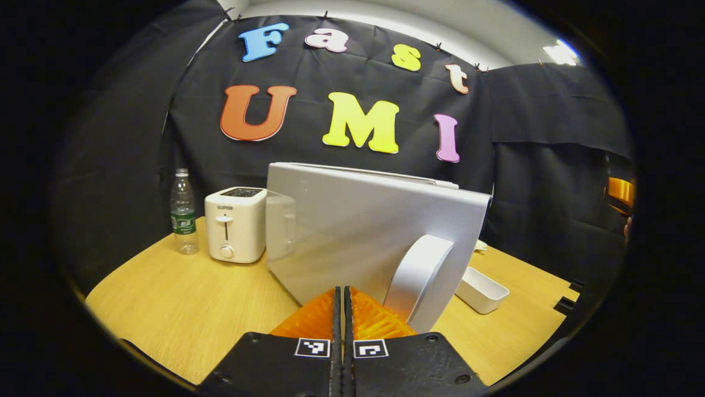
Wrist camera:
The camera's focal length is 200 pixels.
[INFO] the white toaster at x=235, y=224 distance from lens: 34 cm
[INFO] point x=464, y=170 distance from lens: 94 cm
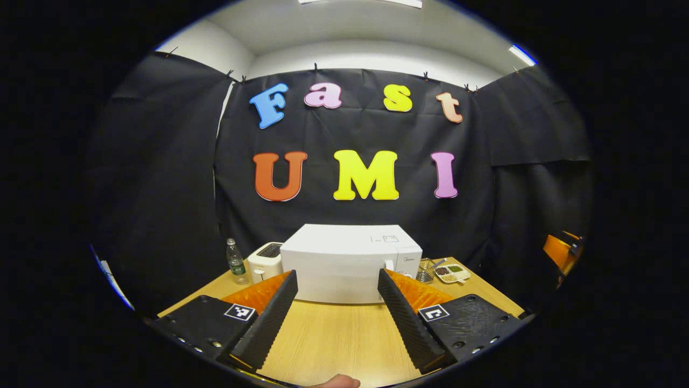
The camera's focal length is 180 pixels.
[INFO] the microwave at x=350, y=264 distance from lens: 42 cm
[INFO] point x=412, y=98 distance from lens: 87 cm
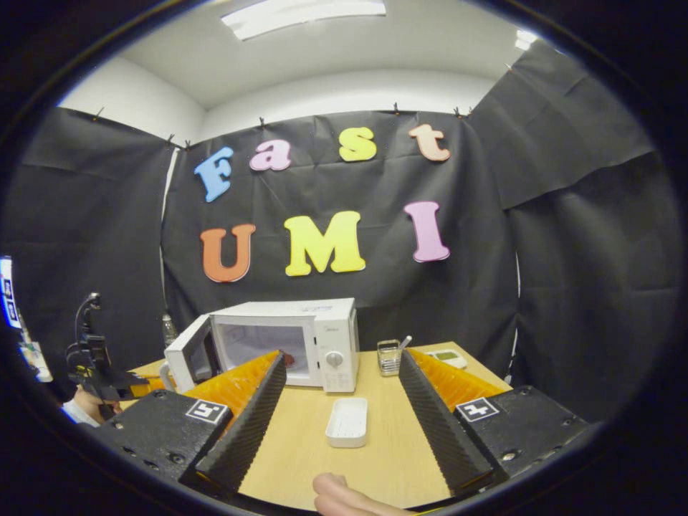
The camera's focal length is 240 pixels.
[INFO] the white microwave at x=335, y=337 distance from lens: 52 cm
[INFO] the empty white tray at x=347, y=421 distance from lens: 36 cm
